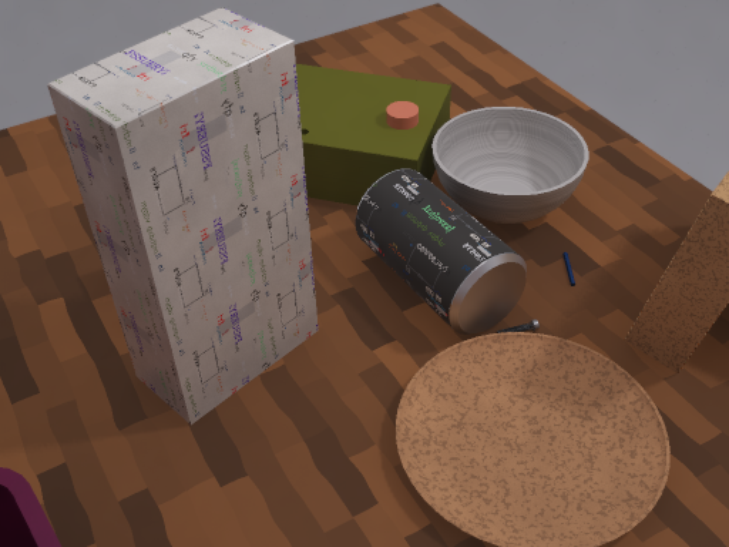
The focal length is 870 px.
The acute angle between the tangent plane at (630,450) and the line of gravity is 75 degrees.
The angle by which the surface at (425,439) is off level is 16 degrees.
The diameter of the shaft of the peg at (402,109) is 0.026 meters.
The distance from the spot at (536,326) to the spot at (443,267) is 0.082 meters.
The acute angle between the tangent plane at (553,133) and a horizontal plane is 77 degrees.
